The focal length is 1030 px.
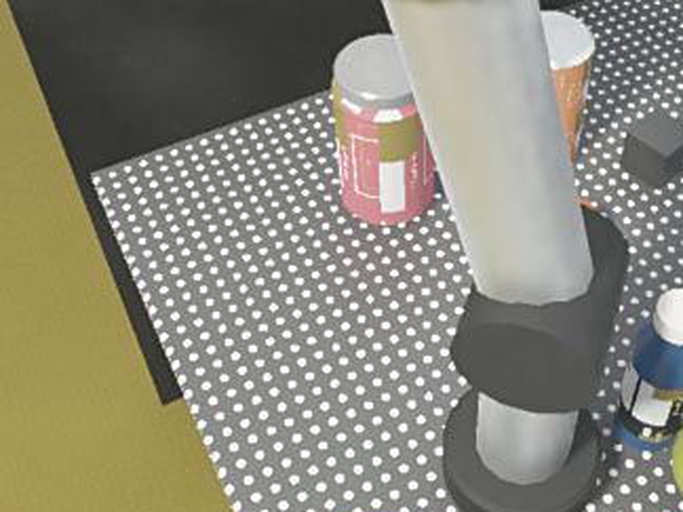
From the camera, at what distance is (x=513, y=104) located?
1.309 ft

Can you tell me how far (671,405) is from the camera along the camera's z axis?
622mm

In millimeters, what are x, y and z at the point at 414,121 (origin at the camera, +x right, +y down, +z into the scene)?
(51, -95, 717)

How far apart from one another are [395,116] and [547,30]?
0.475 feet

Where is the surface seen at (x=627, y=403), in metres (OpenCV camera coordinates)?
(0.182, 0.094, 0.648)

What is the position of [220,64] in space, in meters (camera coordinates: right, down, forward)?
(-0.125, -0.198, 1.062)

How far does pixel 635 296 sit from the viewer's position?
748mm

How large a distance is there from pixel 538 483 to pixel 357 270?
0.745ft

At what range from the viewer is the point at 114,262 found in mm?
1210

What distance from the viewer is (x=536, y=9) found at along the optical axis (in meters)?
0.388

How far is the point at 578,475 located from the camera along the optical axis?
2.057 ft

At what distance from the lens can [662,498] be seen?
0.650 metres

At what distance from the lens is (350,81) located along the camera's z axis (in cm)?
70.6

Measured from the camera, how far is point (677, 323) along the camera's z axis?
0.576 meters
